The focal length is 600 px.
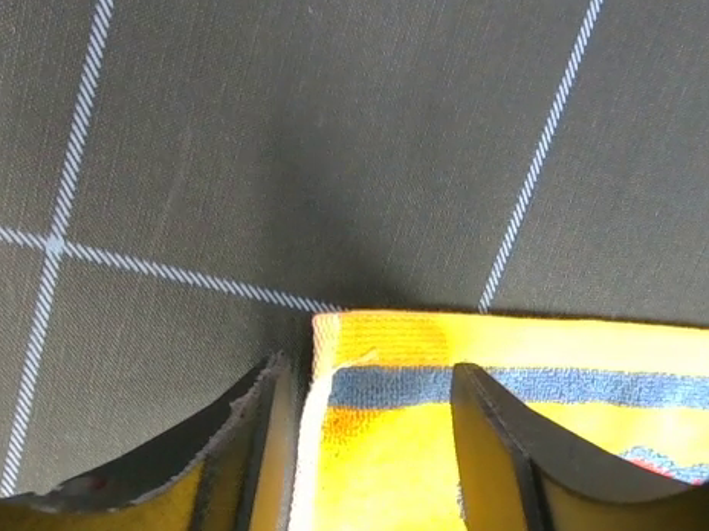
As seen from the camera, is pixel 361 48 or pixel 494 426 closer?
pixel 494 426

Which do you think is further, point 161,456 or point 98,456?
point 98,456

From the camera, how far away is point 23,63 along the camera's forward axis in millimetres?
127

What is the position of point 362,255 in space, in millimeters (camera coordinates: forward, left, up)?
(150, -2, 2)

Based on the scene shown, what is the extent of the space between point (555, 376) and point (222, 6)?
0.413 feet

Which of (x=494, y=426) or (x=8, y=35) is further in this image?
(x=8, y=35)

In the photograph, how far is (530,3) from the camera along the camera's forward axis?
0.142m

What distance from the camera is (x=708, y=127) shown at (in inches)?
6.23

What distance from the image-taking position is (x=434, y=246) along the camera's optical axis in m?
0.152

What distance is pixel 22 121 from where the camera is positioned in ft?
0.425

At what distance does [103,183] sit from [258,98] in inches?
1.54

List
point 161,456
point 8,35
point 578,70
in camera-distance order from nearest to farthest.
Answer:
point 161,456, point 8,35, point 578,70

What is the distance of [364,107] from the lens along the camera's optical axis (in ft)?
0.463

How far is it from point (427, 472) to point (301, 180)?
0.086 metres

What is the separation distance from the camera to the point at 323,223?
0.146m

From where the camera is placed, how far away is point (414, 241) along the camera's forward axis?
15.1 centimetres

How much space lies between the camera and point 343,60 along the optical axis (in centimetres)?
13.8

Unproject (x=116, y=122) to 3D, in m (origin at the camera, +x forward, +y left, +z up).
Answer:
(0.133, 0.051, 0.030)

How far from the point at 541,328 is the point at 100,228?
114 mm

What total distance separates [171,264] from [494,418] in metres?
0.083

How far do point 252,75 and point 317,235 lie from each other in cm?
3.9

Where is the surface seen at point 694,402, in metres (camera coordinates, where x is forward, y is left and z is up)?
(0.176, -0.104, -0.042)

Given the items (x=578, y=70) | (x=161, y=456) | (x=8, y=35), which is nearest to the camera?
(x=161, y=456)
